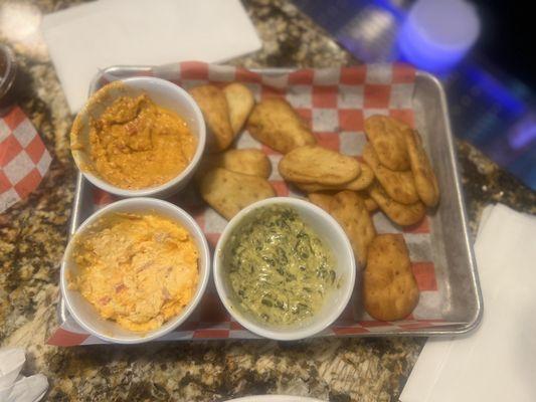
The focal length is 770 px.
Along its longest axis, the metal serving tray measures 33 centimeters.
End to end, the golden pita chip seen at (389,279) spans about 7 centimeters.
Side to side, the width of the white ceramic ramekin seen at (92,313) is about 11 centimeters.
